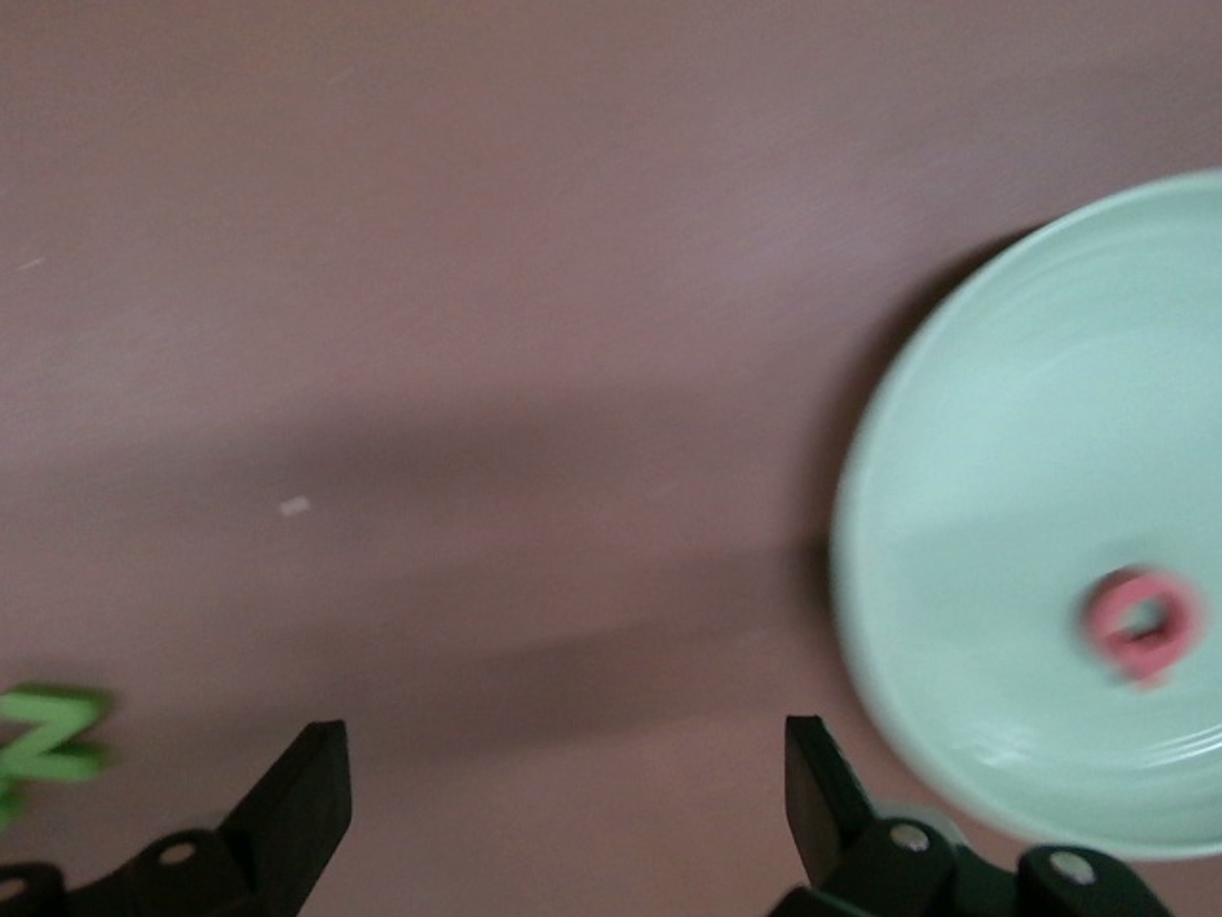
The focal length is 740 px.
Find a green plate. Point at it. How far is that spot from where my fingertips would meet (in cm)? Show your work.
Where the fingertips would meet: pixel (566, 730), depth ≈ 16.4 cm
Green plate: pixel (1037, 453), depth ≈ 22.5 cm
Forward = object depth - fingertip depth = 22.5 - 16.4 = 6.1 cm
Right of the fingertips ≈ 14.0 cm
Down from the fingertips ≈ -6.2 cm
Total distance = sqrt(forward^2 + right^2 + down^2) = sqrt(6.1^2 + 14.0^2 + (-6.2)^2) = 16.5 cm
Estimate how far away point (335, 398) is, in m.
0.232
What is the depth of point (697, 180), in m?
0.220
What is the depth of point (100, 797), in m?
0.255
